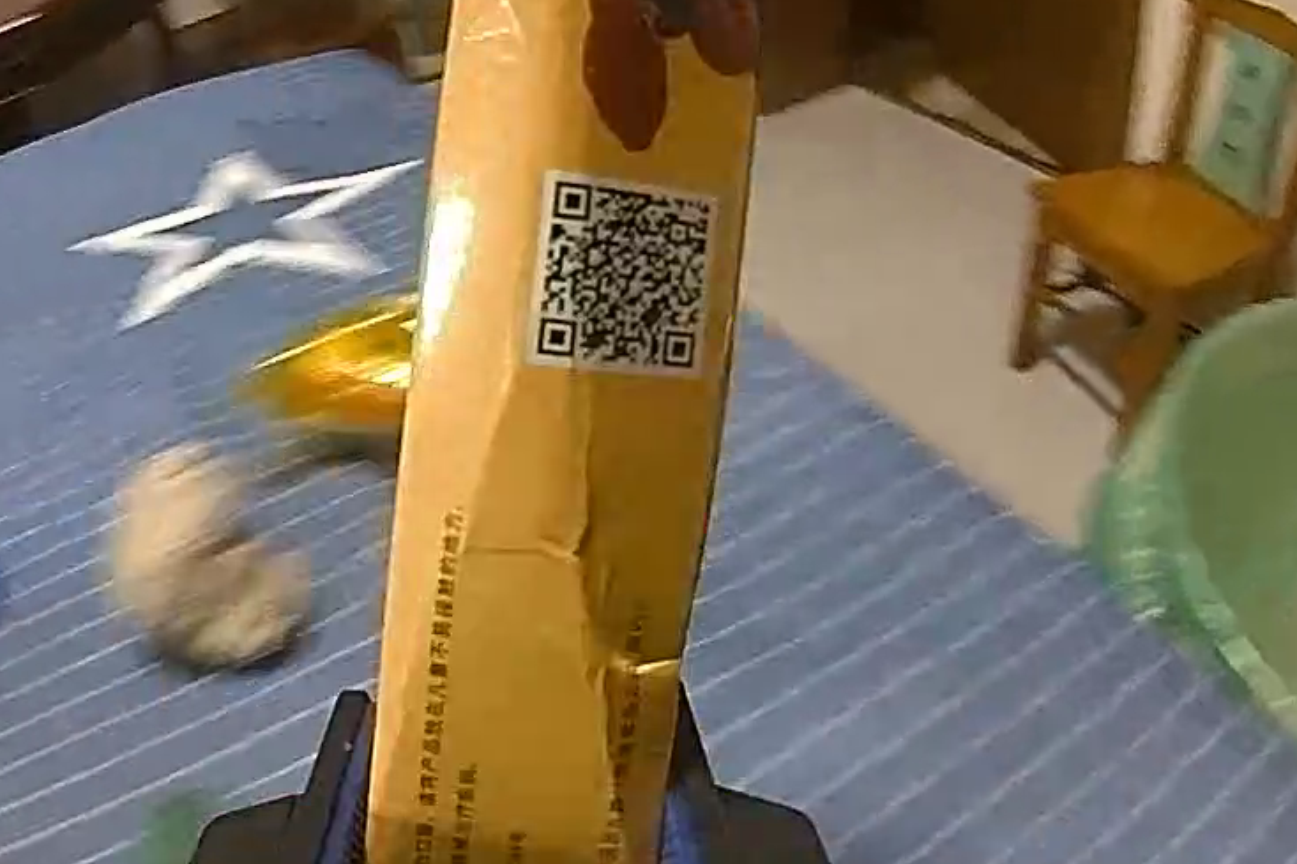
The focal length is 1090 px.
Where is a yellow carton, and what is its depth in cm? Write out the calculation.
Position in the image: (582, 334)
Endpoints: (416, 351), (725, 384)
Size in the image = √((725 - 416)² + (384 - 351)²) = 311 px
True size ≈ 2.6 cm
Depth = focal length · true size / size in the image = 1090 · 2.6 / 311 = 9.1 cm
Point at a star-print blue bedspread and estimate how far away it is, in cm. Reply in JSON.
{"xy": [864, 582], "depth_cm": 28.2}
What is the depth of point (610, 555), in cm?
9.1
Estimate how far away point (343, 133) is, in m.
0.54
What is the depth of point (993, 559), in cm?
28.1
